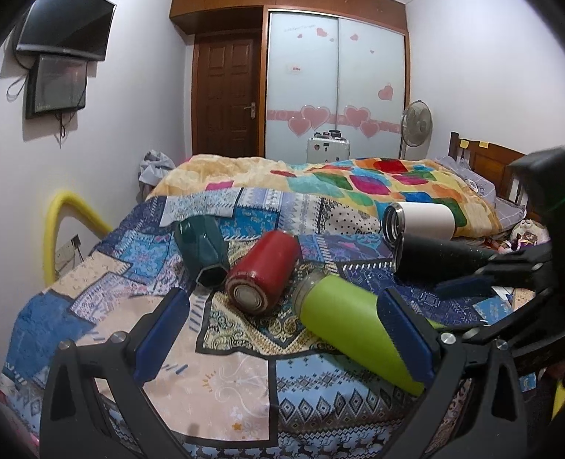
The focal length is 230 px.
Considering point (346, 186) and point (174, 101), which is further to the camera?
point (174, 101)

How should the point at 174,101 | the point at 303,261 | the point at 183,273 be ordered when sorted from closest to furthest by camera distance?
the point at 183,273 → the point at 303,261 → the point at 174,101

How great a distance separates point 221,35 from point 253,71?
2.355ft

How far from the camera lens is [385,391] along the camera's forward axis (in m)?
0.14

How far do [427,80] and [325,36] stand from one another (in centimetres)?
109.0

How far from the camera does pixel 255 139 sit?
103.21 inches

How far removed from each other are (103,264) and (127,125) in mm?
1406

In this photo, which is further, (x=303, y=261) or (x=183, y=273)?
(x=303, y=261)

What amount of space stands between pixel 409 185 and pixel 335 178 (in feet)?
1.22

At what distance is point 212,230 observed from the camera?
306 mm

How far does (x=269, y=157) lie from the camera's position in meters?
2.17

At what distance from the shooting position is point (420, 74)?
1554 millimetres

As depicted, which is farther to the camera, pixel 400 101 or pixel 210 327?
pixel 400 101

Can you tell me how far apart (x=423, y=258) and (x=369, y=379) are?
0.19 metres

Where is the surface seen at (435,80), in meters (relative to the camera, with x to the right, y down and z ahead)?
(1.405, -1.358, 1.359)

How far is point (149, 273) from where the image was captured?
1.528ft

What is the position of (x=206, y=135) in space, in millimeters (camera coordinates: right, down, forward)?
(-962, -1181, 2574)

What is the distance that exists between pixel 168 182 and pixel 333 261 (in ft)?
2.09

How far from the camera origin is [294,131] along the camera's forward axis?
2059 mm

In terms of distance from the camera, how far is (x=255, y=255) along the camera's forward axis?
25.2cm

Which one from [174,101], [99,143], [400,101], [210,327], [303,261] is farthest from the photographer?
[174,101]

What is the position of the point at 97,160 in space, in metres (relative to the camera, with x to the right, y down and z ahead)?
(-1.150, -0.423, 1.001)

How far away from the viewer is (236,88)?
231.9 centimetres
